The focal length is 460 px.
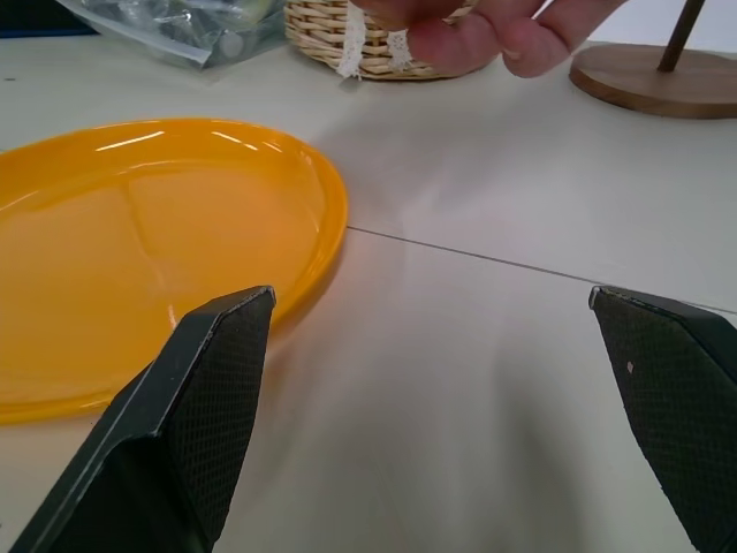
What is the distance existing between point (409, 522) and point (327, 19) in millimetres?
356

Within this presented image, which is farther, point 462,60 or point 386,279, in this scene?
point 386,279

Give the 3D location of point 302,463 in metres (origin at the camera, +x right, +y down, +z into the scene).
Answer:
(-0.018, 0.056, 0.135)

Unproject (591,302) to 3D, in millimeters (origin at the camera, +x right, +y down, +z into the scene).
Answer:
(54, 6, 106)

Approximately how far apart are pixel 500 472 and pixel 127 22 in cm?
43.1

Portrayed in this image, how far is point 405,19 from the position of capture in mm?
145

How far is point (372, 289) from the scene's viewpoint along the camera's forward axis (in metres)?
0.196

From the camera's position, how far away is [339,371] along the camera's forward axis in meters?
0.162

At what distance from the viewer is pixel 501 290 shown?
19.6 cm

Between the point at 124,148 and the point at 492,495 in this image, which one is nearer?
the point at 492,495

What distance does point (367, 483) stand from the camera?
13.0cm

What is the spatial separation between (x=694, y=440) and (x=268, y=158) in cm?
23.2

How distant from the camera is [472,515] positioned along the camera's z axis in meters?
0.124

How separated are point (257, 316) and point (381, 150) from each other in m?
0.226

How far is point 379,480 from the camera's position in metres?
0.131

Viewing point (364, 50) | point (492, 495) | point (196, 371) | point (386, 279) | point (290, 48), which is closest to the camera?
point (196, 371)

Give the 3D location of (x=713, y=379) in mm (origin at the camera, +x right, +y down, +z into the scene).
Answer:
(51, 15, 65)

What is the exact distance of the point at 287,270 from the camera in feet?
0.636

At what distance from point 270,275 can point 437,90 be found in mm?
264

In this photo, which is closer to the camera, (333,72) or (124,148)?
(124,148)

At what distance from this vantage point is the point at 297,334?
174 mm

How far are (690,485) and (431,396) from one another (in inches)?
3.48

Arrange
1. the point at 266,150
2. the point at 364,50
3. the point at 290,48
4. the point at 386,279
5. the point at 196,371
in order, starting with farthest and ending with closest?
the point at 290,48
the point at 364,50
the point at 266,150
the point at 386,279
the point at 196,371
